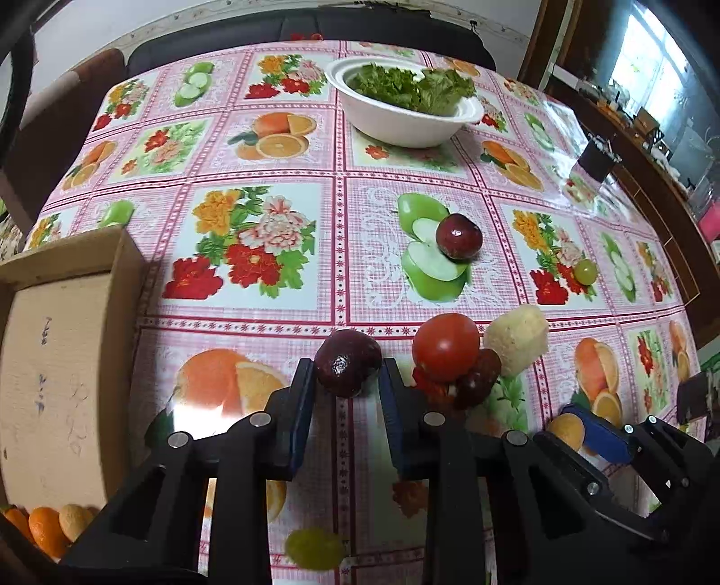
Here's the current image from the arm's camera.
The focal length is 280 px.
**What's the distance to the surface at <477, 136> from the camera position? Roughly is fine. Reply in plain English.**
I'd estimate 26 centimetres.

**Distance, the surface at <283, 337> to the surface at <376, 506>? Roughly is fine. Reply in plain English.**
Best guess: 10 centimetres.

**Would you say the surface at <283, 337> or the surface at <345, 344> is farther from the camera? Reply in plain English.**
The more distant is the surface at <283, 337>.

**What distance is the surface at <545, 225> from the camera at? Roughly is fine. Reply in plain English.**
Approximately 20 centimetres.

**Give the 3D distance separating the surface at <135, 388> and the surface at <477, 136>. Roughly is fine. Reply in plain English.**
Roughly 38 centimetres in a straight line.

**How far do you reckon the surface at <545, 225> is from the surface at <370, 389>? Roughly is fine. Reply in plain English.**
Estimated: 21 centimetres.

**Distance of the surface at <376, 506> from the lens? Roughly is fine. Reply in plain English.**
Close to 10 centimetres.

